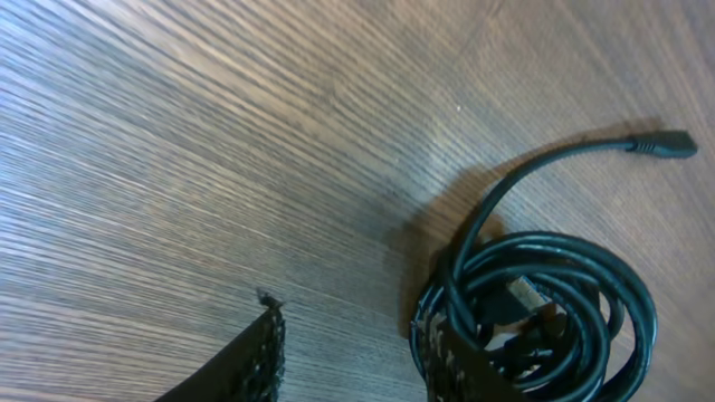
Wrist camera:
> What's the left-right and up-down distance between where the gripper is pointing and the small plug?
Roughly 16.8 cm to the right and 1.4 cm up.
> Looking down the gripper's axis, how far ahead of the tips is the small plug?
12.0 cm ahead.
